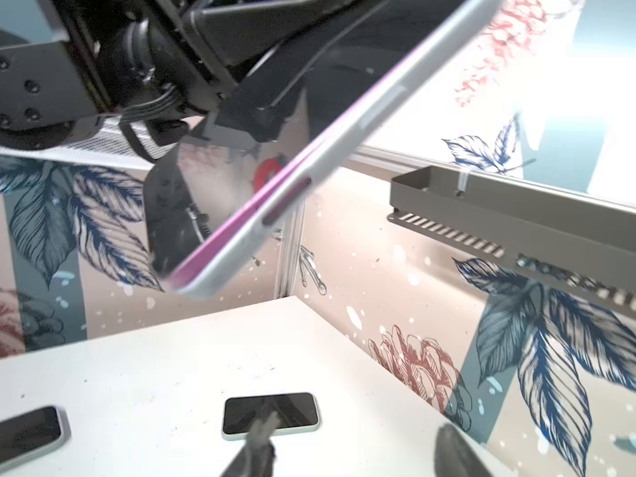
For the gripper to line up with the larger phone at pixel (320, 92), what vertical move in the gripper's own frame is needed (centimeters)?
up by 9.0
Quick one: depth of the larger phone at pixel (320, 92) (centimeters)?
10.8
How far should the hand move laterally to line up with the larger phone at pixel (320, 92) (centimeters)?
left by 1.1
